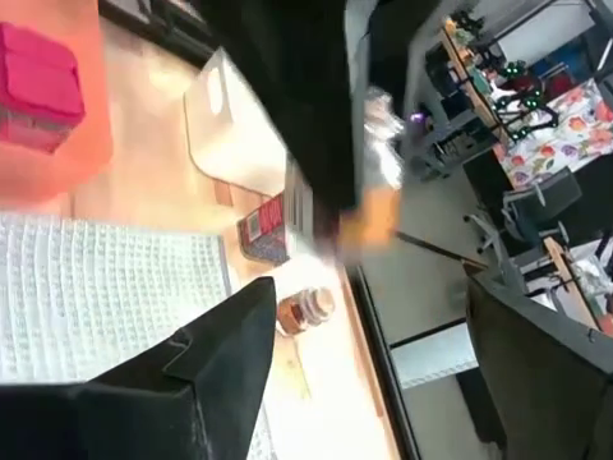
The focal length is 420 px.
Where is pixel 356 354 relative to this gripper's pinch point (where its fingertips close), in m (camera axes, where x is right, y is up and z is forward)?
(0.043, -0.136, 0.406)

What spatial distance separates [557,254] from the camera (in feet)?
8.432

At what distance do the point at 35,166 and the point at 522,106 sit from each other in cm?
395.9

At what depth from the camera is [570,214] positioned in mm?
3678

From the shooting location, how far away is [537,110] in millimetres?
3730

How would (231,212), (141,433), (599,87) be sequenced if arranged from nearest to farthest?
(141,433)
(231,212)
(599,87)

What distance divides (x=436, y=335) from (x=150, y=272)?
1260 millimetres

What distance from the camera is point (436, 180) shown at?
4.244 m

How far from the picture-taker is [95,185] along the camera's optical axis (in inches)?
14.14

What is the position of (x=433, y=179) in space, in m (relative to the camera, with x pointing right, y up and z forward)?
(1.305, 0.518, 4.183)

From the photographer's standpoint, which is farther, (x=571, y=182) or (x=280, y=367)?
(x=571, y=182)

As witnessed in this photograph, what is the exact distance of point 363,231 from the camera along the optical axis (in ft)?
0.429

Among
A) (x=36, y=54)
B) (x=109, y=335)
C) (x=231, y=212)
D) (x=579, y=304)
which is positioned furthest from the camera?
(x=579, y=304)

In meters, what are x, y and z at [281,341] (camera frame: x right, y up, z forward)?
(-0.025, -0.114, 0.433)

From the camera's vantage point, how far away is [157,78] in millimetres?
479

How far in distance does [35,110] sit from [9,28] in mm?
57

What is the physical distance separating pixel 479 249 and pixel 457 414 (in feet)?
7.509

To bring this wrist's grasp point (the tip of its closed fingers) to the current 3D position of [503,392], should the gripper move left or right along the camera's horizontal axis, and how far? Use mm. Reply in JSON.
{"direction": "right", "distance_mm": 22}

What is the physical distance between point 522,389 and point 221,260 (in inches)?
13.70

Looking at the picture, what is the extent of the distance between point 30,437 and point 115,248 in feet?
1.069

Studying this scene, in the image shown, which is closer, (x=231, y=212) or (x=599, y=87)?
(x=231, y=212)

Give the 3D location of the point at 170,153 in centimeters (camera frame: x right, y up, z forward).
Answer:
(-13.8, 7.8, 44.0)

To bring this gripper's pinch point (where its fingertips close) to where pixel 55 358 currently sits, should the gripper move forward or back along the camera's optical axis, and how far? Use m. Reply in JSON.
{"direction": "forward", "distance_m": 0.169}

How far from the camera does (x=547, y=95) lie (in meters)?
3.747

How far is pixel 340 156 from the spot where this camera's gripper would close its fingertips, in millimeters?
41

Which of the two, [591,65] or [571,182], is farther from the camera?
[591,65]

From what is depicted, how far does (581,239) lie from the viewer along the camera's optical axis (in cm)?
361.9
